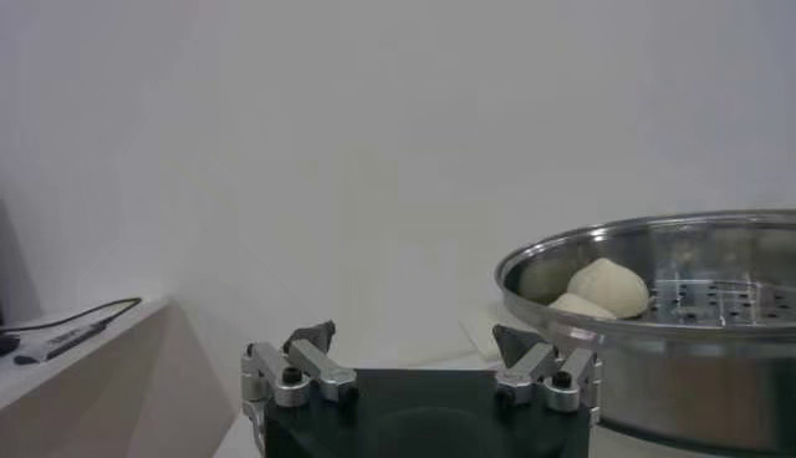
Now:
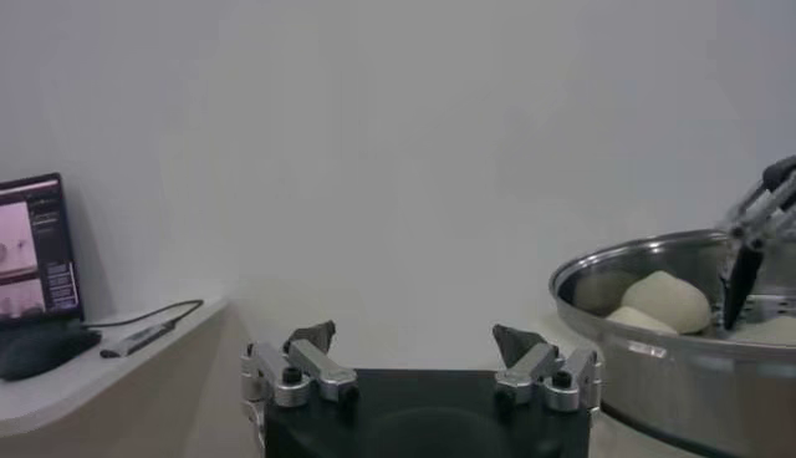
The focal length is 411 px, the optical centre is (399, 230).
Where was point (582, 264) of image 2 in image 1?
[528, 253]
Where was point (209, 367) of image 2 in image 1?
[150, 369]
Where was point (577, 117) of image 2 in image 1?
[526, 108]
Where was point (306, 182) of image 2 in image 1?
[252, 172]
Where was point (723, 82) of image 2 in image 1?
[661, 77]
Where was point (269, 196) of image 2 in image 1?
[212, 186]
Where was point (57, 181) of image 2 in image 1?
out of view
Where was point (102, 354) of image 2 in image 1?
[17, 360]
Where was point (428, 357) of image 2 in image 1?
[382, 350]
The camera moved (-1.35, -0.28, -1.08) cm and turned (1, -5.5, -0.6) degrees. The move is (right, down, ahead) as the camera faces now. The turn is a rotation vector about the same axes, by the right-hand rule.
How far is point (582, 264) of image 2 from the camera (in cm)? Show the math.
Same point in image 1: (528, 253)
Lens distortion: small
With the camera's turn undone = (528, 253) rotated by (-1, 5.5, 0.6) degrees = (573, 263)
Disparity in x = 573 − 582 = -9 px, too small to triangulate
Estimated depth ≈ 43.5 cm
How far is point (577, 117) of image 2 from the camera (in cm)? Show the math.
Same point in image 1: (526, 108)
Lens distortion: small
With the camera's turn undone = (526, 108) rotated by (-1, 5.5, 0.6) degrees = (571, 113)
Disparity in x = 571 − 577 = -6 px, too small to triangulate
Estimated depth ≈ 62.1 cm
